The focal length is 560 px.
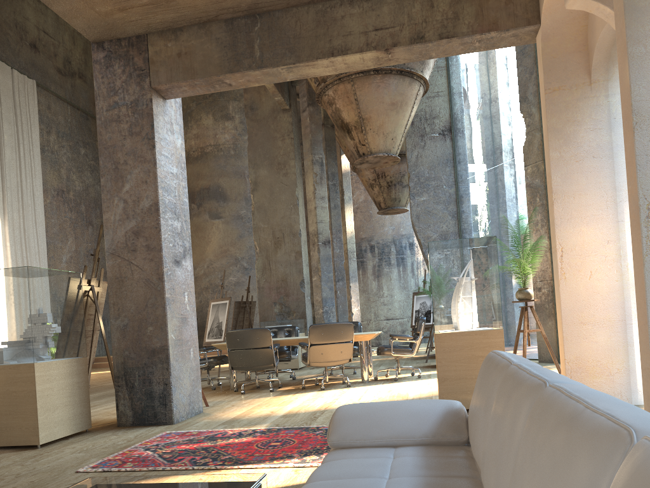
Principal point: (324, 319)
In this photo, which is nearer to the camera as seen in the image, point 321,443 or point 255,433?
point 321,443

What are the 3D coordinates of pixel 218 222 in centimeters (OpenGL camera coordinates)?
(-374, 338, -1950)

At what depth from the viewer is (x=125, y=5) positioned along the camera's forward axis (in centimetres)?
500

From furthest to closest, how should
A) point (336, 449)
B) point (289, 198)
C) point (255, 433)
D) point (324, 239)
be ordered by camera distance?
point (289, 198)
point (324, 239)
point (255, 433)
point (336, 449)

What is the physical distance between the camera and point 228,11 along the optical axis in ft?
17.1

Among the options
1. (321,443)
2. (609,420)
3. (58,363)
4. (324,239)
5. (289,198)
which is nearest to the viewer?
(609,420)

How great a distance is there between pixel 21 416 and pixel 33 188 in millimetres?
13656

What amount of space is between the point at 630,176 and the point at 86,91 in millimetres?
20465

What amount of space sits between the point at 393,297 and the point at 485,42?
44.4 ft

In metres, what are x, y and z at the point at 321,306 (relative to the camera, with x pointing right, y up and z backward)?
(-0.07, 0.26, -11.36)

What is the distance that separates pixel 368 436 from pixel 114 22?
495cm

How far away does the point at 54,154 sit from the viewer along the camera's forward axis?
17.5 m

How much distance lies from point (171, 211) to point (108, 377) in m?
8.24

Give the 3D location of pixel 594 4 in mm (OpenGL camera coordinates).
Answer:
(1900, 2217, -3933)

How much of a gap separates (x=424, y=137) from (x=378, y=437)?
10198mm

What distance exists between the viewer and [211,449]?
4131 millimetres

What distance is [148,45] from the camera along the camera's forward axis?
18.0 ft

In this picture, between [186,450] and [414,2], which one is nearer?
[186,450]

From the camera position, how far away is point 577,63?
4825 mm

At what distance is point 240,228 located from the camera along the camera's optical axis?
19.5 m

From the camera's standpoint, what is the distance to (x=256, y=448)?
407 cm

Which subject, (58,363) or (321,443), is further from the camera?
(58,363)

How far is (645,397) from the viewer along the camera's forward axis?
307cm
